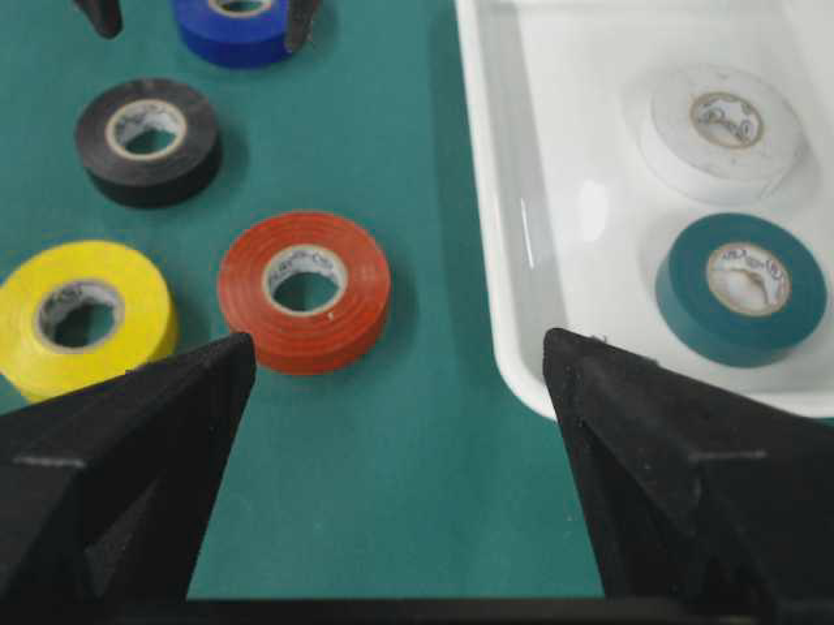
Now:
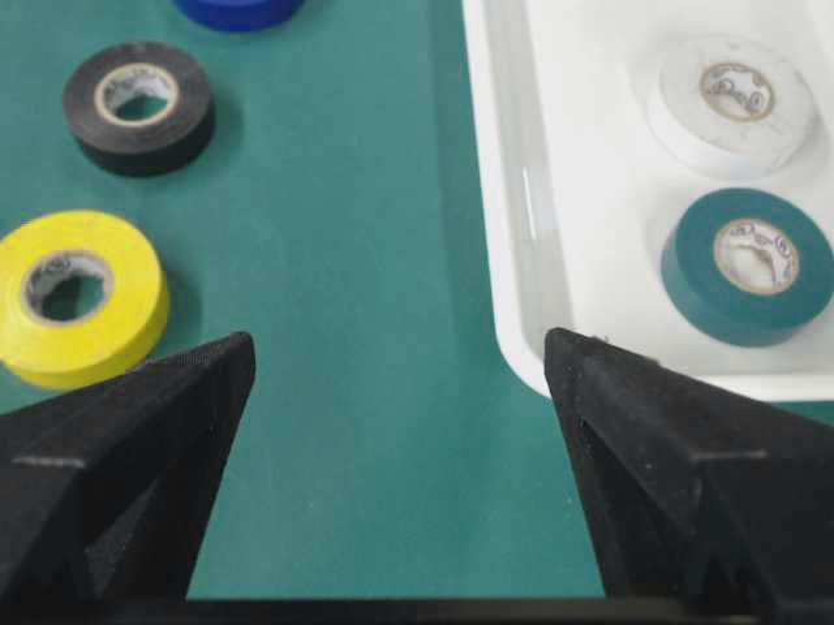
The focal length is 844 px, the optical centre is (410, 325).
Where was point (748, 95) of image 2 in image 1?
[738, 124]
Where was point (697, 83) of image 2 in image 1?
[688, 113]
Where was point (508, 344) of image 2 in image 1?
[507, 364]
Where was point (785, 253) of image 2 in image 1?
[776, 275]
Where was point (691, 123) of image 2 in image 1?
[682, 150]
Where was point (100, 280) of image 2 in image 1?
[111, 308]
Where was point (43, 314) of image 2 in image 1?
[55, 341]
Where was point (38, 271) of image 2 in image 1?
[50, 299]
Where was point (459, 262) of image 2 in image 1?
[458, 287]
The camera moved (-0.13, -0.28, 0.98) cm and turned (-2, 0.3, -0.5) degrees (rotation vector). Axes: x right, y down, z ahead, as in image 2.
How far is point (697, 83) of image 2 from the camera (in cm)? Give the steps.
In image 1: (688, 113)
Lens distortion: small
Corrected for the turn = (688, 113) rotated by (2, -0.3, 0.5) degrees = (688, 84)
Disparity in x = 688 - 697 = -9 px, too small to triangulate
Depth ≈ 39.8 cm
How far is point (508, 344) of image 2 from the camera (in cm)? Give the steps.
In image 1: (507, 364)
Lens distortion: small
Corrected for the turn = (507, 364) rotated by (2, -0.3, 0.5) degrees = (502, 335)
Disparity in y = 335 - 344 = -9 px, too small to triangulate
Depth ≈ 31.4 cm
